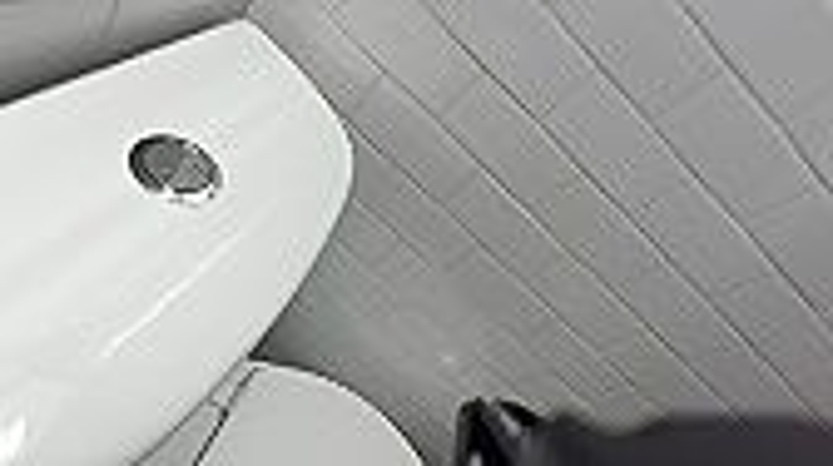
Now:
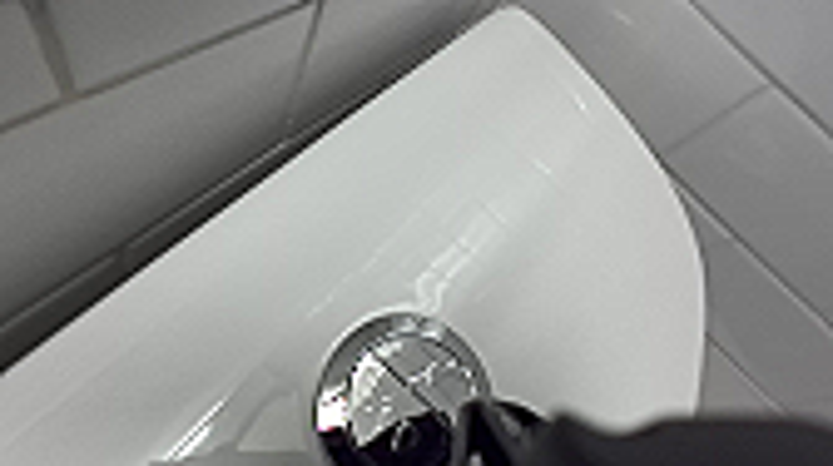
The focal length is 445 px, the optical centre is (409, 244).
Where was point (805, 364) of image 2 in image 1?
[438, 238]
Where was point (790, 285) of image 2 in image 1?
[421, 190]
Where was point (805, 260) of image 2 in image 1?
[422, 172]
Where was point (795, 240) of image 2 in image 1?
[416, 161]
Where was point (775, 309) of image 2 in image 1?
[419, 207]
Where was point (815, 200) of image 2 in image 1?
[416, 136]
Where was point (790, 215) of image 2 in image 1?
[410, 147]
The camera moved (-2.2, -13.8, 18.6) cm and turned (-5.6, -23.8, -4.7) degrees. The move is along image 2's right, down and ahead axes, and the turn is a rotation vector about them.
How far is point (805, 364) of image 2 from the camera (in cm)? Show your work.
In image 1: (438, 238)
Lens distortion: small
Without the rotation = (438, 238) rotated by (5.6, 23.8, 4.7) degrees = (644, 201)
Shift in y = 201 - 364 = -163 px
Pixels from centre = 201 - 244 = -43 px
Depth = (focal length * move down - pixels from centre * move ahead) / shift = (445 * (-13.8) - (-43) * 18.6) / (-163) = (-6141 - (-799.8)) / (-163) = -5341.2 / (-163) = 32.8 cm
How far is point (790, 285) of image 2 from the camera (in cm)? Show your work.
In image 1: (421, 190)
Lens distortion: small
Without the rotation = (421, 190) rotated by (5.6, 23.8, 4.7) degrees = (629, 146)
Shift in x = 629 - 790 = -161 px
Pixels from centre = 629 - 409 = 220 px
Depth = (focal length * move right - pixels from centre * move ahead) / shift = (445 * (-2.2) - 220 * 18.6) / (-161) = (-979 - 4092) / (-161) = -5071 / (-161) = 31.5 cm
